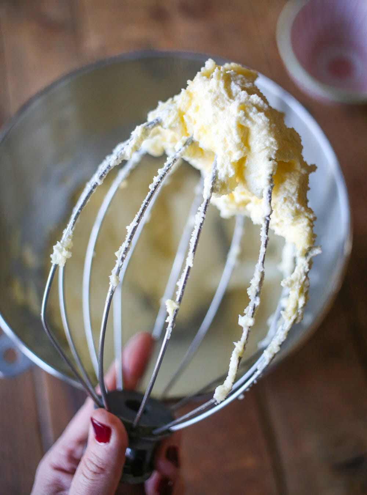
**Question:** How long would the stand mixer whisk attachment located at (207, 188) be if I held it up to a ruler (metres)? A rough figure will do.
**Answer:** About 0.17 metres.

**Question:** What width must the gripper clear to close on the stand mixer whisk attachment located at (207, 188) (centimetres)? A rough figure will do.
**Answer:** About 10 centimetres.

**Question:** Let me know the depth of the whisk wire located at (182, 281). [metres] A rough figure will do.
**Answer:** About 0.23 metres.

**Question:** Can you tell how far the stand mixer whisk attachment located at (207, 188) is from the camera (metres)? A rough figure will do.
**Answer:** About 0.23 metres.

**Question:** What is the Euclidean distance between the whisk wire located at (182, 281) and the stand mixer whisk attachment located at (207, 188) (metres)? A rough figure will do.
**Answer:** About 0.04 metres.

